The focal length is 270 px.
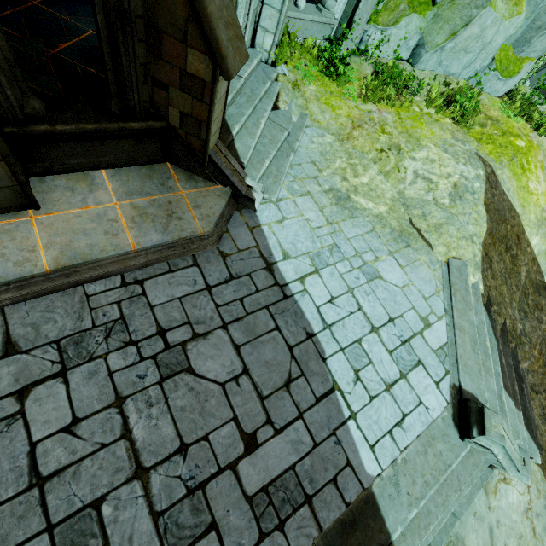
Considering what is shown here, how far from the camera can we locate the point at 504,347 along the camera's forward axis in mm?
7137

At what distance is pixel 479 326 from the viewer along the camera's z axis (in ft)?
21.3

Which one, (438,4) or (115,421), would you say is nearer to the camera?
(115,421)

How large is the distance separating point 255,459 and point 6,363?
3429 millimetres

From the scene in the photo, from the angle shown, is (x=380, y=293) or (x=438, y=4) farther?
(x=438, y=4)

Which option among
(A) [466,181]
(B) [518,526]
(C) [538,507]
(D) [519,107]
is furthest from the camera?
(D) [519,107]

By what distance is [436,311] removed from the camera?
614 cm

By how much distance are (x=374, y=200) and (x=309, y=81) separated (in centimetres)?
419

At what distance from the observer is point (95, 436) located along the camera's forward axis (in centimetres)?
335

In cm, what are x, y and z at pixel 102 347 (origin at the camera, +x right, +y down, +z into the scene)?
(-237, 104, 380)

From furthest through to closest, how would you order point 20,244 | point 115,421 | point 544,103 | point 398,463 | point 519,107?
point 544,103, point 519,107, point 398,463, point 20,244, point 115,421

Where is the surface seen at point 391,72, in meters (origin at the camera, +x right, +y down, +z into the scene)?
(4.02, -6.81, 9.29)

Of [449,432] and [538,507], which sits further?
[538,507]

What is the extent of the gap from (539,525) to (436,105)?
11.6m

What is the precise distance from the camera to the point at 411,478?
430cm

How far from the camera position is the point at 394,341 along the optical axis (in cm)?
541

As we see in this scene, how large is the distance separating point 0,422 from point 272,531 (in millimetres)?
3524

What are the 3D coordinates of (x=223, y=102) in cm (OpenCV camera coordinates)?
(-84, -290, 465)

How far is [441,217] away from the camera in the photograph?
24.5ft

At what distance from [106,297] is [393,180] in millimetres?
7713

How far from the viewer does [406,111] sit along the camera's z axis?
8797 mm

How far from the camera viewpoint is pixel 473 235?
7508mm

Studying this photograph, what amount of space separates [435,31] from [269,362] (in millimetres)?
12098
